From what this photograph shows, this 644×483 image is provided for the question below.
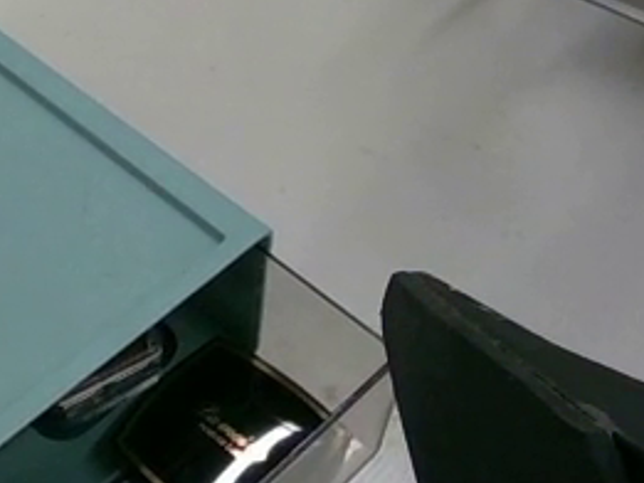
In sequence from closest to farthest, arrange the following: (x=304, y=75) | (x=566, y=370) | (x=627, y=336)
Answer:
(x=566, y=370) < (x=627, y=336) < (x=304, y=75)

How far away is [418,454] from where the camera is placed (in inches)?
5.54

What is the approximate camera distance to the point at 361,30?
26.70 inches

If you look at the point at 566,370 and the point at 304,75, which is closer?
the point at 566,370

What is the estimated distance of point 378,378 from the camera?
1.053 feet

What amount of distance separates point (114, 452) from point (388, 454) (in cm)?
16.7

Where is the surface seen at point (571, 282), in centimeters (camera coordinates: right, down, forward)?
(13.1, 2.1, 55.0)

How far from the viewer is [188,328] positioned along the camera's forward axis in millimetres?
378

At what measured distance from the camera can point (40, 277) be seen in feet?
1.053

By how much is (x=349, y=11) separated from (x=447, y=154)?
0.149 metres

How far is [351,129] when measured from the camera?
24.12 inches

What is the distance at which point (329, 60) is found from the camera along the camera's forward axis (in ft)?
2.146

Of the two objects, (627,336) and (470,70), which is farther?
(470,70)

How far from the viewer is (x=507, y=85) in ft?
2.138

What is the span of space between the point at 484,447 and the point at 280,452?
239 mm

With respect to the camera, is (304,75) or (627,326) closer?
(627,326)

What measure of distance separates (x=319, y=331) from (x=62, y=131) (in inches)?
4.92

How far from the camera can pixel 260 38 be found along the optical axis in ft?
2.181

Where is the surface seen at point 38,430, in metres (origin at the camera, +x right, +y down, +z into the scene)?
(-0.102, 0.068, 0.340)

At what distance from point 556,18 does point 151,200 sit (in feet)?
1.448

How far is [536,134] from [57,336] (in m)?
0.396

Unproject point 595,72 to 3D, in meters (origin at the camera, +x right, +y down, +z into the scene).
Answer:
(0.176, -0.112, 0.665)

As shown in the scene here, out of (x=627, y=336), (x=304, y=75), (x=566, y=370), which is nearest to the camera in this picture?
(x=566, y=370)
